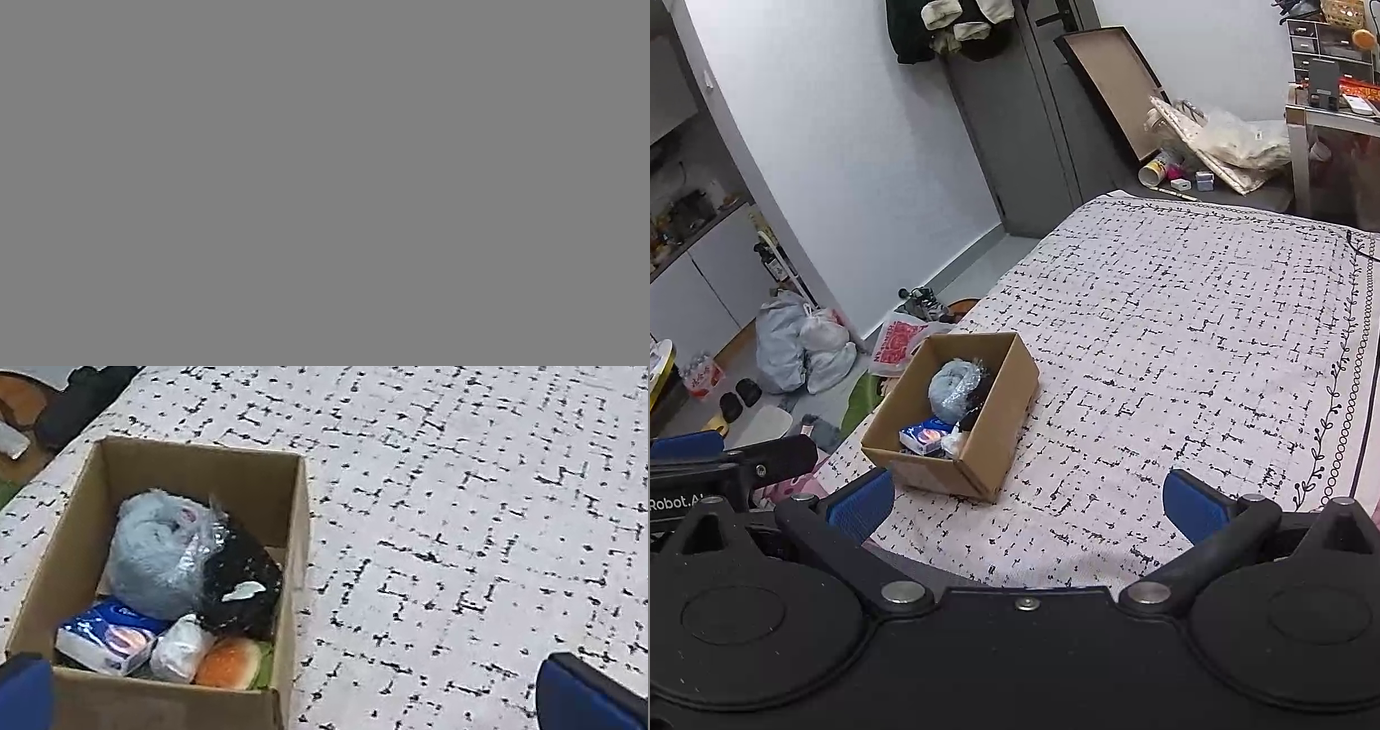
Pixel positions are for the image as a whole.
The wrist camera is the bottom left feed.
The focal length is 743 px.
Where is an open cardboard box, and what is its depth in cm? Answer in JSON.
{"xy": [252, 720], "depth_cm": 39.1}
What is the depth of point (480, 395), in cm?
73.1
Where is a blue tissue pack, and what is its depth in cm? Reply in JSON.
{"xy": [108, 635], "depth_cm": 45.1}
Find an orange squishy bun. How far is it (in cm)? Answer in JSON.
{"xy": [234, 665], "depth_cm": 43.7}
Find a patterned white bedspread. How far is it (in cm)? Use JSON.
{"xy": [505, 457], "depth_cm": 66.0}
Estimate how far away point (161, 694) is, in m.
0.381
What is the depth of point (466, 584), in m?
0.554
